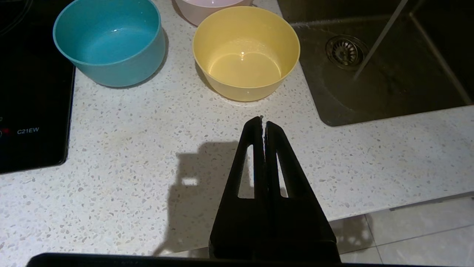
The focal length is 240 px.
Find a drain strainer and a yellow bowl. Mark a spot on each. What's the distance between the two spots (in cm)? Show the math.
Drain strainer: at (346, 50), depth ≈ 35.8 cm
Yellow bowl: at (246, 43), depth ≈ 33.6 cm
Gap across the image ≈ 15.1 cm
Depth gap = 35.8 - 33.6 = 2.2 cm
Distance = √(gap across the image² + depth gap²) = √(15.1² + 2.2²) = 15.3 cm
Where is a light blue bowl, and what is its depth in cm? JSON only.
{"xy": [107, 30], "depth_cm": 32.8}
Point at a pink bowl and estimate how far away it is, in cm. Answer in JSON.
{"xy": [193, 12], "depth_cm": 32.4}
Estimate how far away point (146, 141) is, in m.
0.28
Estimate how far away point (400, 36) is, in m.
0.38
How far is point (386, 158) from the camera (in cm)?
28.5
